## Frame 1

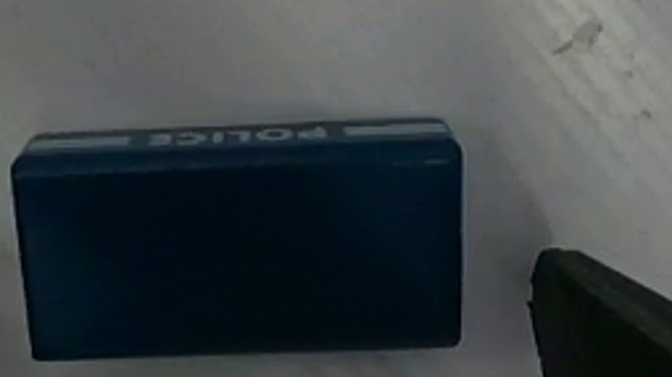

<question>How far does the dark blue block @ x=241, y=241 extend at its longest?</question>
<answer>5.8 cm.</answer>
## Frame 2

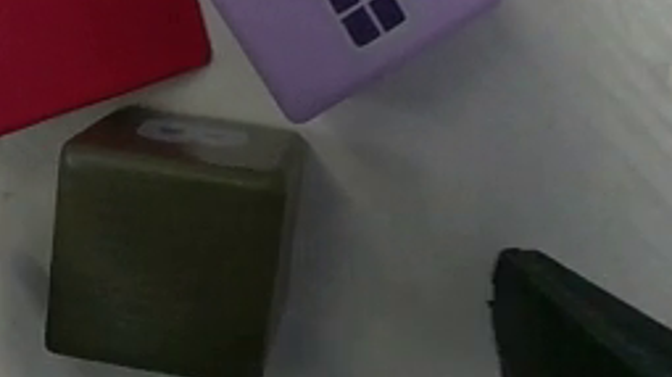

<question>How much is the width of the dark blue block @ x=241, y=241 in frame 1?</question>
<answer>3.1 cm.</answer>
